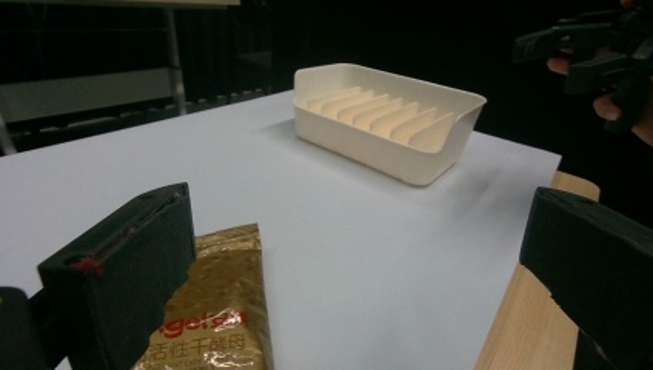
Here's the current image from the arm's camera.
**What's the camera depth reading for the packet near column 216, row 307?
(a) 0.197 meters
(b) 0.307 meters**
(a) 0.197 meters

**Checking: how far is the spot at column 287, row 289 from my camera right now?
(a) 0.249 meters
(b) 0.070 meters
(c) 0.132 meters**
(a) 0.249 meters

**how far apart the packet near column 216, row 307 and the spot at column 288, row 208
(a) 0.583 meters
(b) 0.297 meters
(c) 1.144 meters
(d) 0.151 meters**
(d) 0.151 meters

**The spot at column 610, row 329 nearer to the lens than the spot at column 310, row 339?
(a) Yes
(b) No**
(a) Yes

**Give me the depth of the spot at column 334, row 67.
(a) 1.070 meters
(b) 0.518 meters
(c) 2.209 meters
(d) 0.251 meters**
(b) 0.518 meters

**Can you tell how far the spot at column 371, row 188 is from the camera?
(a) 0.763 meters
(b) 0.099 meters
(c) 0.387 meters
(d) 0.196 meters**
(c) 0.387 meters

